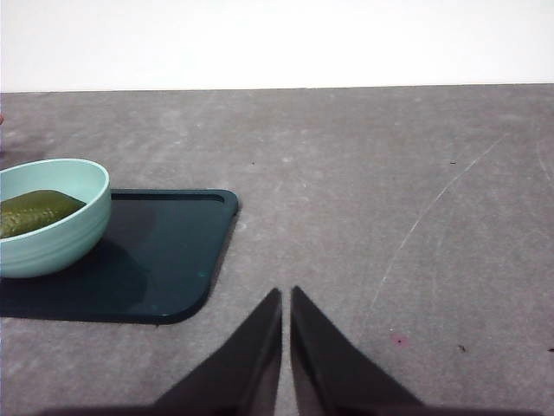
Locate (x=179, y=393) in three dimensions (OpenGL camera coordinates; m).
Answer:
(-0.018, -0.033, -0.070)

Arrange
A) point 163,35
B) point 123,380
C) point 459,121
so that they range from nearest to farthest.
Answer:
point 123,380 < point 459,121 < point 163,35

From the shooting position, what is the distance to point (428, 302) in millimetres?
268

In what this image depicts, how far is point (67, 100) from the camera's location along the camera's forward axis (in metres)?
0.688

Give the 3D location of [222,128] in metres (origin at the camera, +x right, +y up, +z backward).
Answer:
(-0.087, 0.110, -0.547)

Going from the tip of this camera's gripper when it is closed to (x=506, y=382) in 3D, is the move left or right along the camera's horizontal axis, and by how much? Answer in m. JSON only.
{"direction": "right", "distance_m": 0.123}

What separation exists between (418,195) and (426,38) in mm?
362

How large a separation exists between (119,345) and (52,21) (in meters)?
0.637

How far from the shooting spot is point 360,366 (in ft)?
0.254

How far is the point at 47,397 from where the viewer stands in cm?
22.4

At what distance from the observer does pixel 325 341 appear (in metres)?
0.088

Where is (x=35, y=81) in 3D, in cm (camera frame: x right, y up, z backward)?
(-45.4, 23.0, -71.7)

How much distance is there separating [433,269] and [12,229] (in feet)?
1.005

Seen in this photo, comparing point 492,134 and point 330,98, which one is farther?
point 330,98

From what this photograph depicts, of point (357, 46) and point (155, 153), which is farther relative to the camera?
point (357, 46)

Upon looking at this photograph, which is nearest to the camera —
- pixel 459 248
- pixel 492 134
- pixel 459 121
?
pixel 459 248

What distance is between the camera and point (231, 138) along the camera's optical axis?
518mm

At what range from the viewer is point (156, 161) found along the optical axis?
1.536 ft

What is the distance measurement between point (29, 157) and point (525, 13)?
28.63 inches

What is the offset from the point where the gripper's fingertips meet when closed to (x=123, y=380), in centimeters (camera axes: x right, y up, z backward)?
(-9.6, -7.2, -10.8)

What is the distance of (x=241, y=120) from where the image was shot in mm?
570

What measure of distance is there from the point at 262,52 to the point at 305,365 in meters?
0.637

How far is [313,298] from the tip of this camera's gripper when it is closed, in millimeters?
159

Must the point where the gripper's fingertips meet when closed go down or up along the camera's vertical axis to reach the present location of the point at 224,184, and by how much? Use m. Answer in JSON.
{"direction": "up", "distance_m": 0.054}

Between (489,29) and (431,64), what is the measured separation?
0.307 ft

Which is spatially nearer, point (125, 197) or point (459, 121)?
point (125, 197)

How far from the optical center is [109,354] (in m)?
0.247
